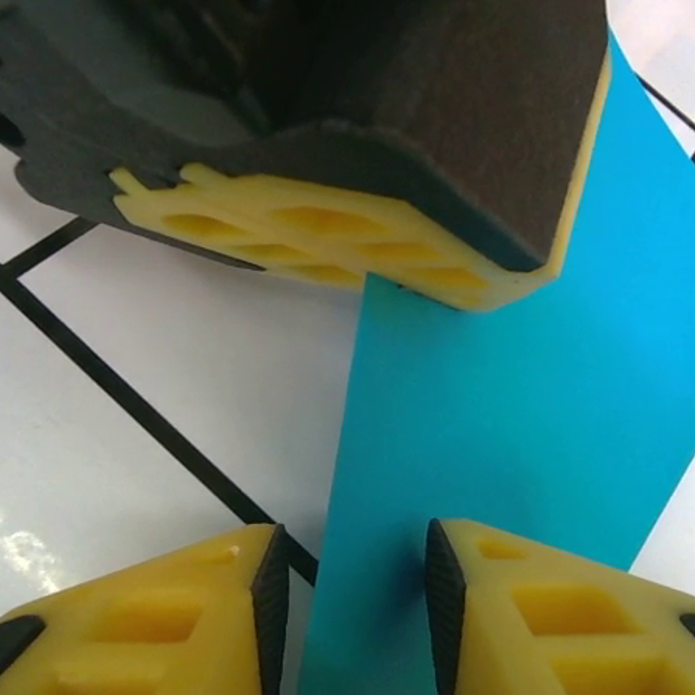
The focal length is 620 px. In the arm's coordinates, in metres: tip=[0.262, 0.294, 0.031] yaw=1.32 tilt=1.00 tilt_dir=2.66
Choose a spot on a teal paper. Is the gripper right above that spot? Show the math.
Teal paper: pixel (549, 419)
Spot straight below the gripper: (344, 561)
Error right in the picture ≈ 0.044 m
Error up in the picture ≈ 0.029 m
Picture right, in the arm's axes = (cos(yaw), sin(yaw)) = (cos(1.32), sin(1.32)) = (0.248, 0.969)
Picture up, in the arm's axes = (-sin(yaw), cos(yaw)) = (-0.969, 0.248)
Move = error right · picture right + error up · picture up = 0.044 · (0.248, 0.969) + 0.029 · (-0.969, 0.248) = (-0.017, 0.050) m
Target = tip + move = (0.262, 0.294) + (-0.017, 0.050) = (0.245, 0.344) m
Distance to move = √((-0.017)² + 0.050²) = 0.053 m
Lined up (within 0.02 m)? 0.053 ≥ 0.02, so no
